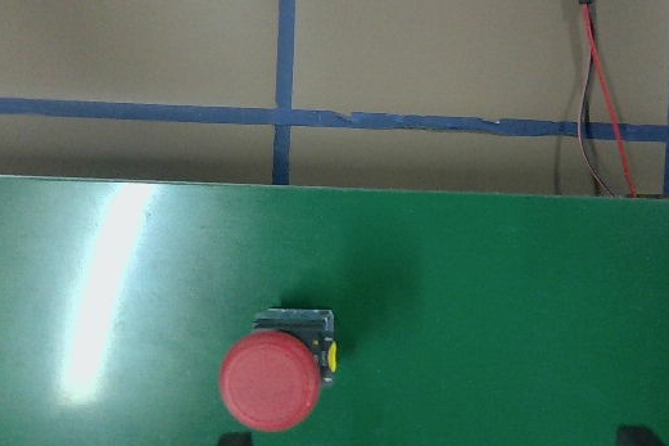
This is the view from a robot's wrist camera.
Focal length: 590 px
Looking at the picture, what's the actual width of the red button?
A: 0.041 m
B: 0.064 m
A
